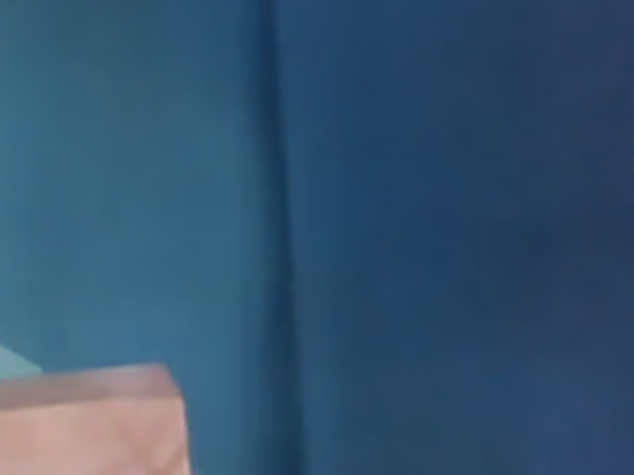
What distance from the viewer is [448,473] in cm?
40.1

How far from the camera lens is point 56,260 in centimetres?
38.5

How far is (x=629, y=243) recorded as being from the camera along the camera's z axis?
0.40m

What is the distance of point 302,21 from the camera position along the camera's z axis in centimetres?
38.7

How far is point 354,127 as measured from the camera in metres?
0.39

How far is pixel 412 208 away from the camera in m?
0.40

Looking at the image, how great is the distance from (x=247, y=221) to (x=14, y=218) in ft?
0.20

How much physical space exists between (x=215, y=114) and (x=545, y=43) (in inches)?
3.44

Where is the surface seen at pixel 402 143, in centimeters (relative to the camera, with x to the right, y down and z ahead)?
(2.2, -2.5, 39.3)

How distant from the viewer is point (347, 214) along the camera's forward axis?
1.289 feet

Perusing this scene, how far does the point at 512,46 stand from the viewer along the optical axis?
39.4 centimetres

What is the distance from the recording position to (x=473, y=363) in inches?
15.75

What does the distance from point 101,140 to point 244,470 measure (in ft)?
0.31

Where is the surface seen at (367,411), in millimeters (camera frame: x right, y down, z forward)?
(12, 46, 398)

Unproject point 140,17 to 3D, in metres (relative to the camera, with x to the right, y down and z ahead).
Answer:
(-0.046, -0.058, 0.382)

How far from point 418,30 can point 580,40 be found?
0.136ft
